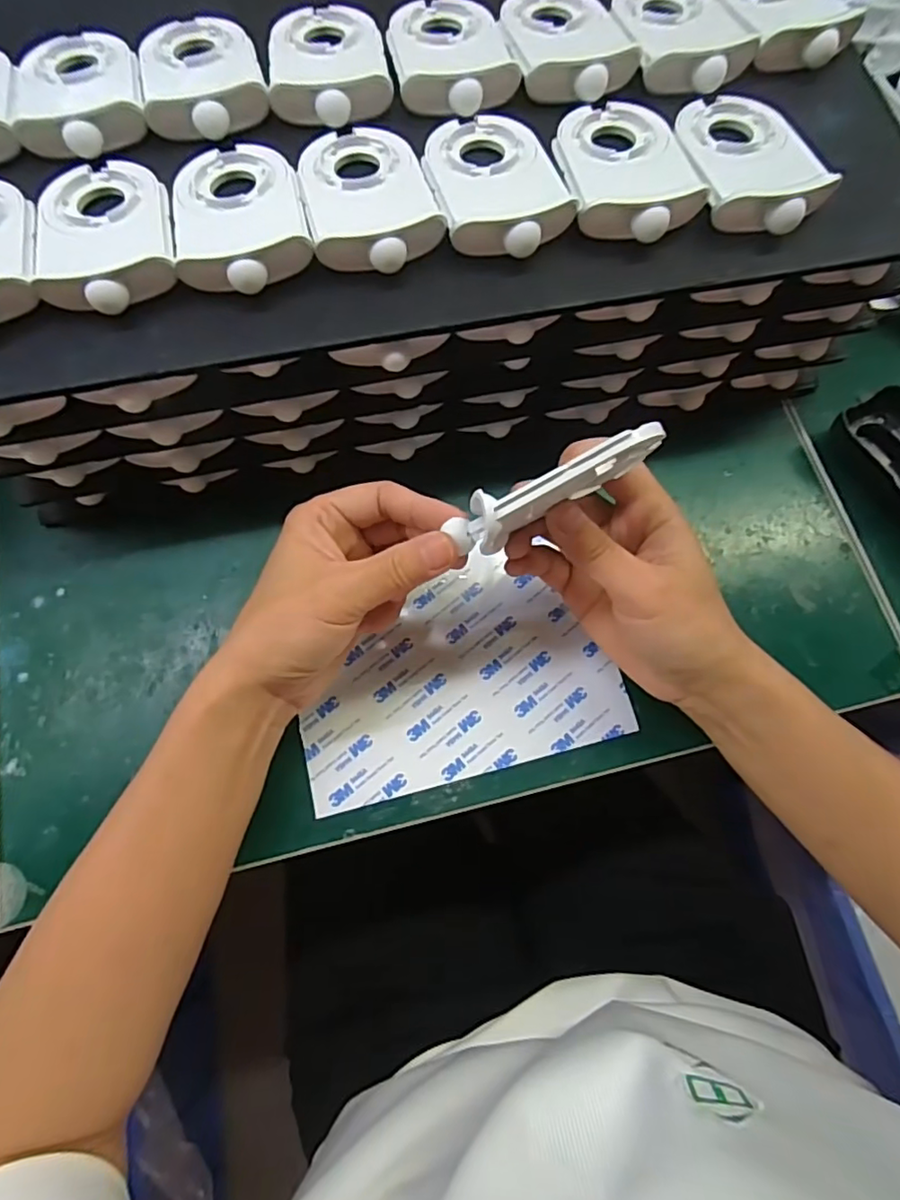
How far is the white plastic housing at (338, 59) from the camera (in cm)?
29.2
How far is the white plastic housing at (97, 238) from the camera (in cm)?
26.3
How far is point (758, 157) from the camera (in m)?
0.272
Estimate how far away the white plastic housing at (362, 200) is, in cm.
26.9
